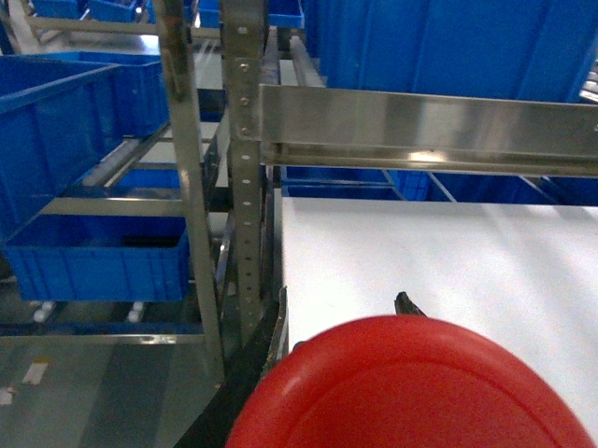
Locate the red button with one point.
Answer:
(411,387)

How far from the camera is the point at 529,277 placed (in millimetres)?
501

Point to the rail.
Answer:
[430,131]

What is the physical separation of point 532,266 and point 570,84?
24.1cm

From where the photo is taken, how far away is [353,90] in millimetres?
445

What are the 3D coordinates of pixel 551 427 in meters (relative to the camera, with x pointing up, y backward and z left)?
(-0.040, -0.078, -0.050)

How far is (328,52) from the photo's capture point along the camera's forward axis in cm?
46.4

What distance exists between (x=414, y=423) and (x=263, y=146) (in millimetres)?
453

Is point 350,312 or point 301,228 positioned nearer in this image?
point 350,312

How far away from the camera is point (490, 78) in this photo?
46.8cm

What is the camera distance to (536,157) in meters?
0.537

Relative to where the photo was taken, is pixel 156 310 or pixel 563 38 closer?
pixel 563 38

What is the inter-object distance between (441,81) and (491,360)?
0.466 meters

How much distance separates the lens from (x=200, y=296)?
2.733ft

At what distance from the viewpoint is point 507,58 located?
454mm

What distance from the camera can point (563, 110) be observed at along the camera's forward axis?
1.570ft

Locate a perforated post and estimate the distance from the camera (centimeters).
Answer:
(245, 168), 65.8 centimeters

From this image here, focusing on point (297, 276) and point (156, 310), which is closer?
point (297, 276)

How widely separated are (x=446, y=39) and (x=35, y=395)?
1277 mm

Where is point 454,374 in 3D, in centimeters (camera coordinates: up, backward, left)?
(-2.7, -7.2, -2.8)
